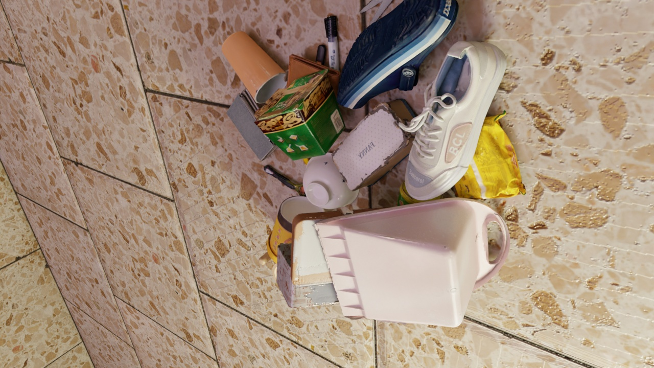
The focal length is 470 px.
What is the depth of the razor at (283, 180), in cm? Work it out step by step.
Edge pixels: (263, 167), (304, 193)
Actual size across the view ≈ 10.4 cm
Apparent size = √((304 − 263)² + (193 − 167)²) = 49 px
Depth = focal length × actual size ÷ apparent size = 470 × 10.4 ÷ 49 = 99.8 cm
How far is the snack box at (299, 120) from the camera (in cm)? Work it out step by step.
Edge pixels: (255, 123), (336, 99)
Actual size across the view ≈ 14.0 cm
Apparent size = √((336 − 255)² + (123 − 99)²) = 84 px
Depth = focal length × actual size ÷ apparent size = 470 × 14.0 ÷ 84 = 78.3 cm
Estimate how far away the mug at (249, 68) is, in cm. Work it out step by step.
Edge pixels: (229, 35), (274, 92)
Actual size across the view ≈ 13.5 cm
Apparent size = √((274 − 229)² + (92 − 35)²) = 73 px
Depth = focal length × actual size ÷ apparent size = 470 × 13.5 ÷ 73 = 86.9 cm
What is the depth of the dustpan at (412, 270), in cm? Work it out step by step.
Edge pixels: (320, 244), (509, 244)
Actual size across the view ≈ 30.7 cm
Apparent size = 509 − 320 = 189 px
Depth = focal length × actual size ÷ apparent size = 470 × 30.7 ÷ 189 = 76.3 cm
